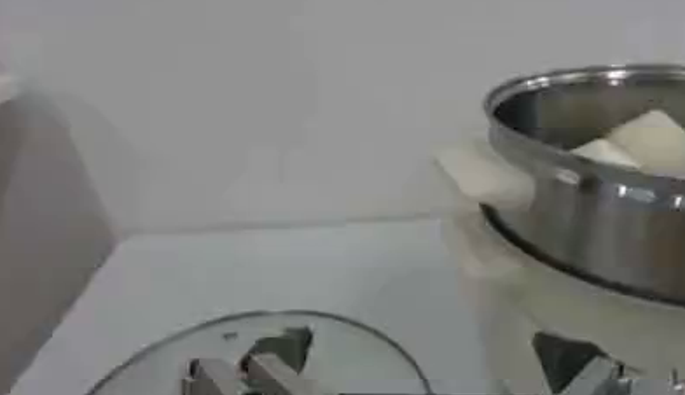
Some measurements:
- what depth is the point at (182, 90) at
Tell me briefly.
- Roughly 0.69 meters from the viewpoint.
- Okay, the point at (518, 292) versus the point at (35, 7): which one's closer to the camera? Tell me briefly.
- The point at (518, 292) is closer.
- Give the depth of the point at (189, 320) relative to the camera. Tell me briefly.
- Maybe 0.58 meters.
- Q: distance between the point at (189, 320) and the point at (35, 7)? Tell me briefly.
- That's roughly 0.38 meters.
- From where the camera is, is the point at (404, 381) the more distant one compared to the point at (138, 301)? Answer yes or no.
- no
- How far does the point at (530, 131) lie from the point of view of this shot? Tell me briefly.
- I'd say 0.47 meters.
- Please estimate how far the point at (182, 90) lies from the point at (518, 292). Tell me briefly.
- My estimate is 0.47 meters.
